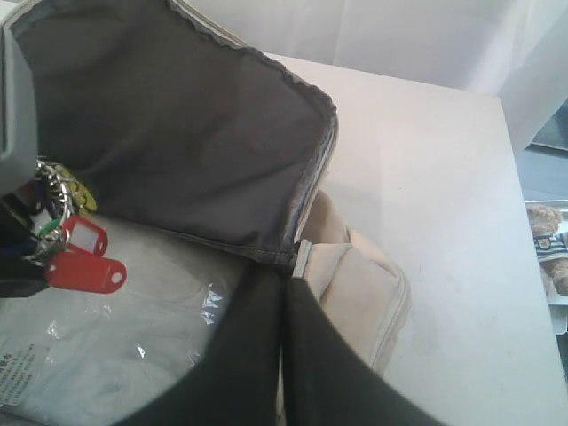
Operator: What distance is the spot at pixel (429, 358) from the camera at?
Robot: 434 millimetres
Operator: What is the Euclidean distance between the spot at pixel (196, 178) and the spot at pixel (130, 373)?
Robot: 176 millimetres
Operator: Tell me the distance between the camera and the spot at pixel (135, 195).
Robot: 402 millimetres
Operator: Measure the straight-line distance from the spot at pixel (557, 197) to the spot at pixel (66, 59).
Robot: 1618 millimetres
Operator: I'd like the distance from the camera to the spot at pixel (196, 178).
Robot: 419 millimetres
Operator: Does the spot at pixel (557, 197) lie farther from the camera than the spot at pixel (130, 373)?
Robot: yes
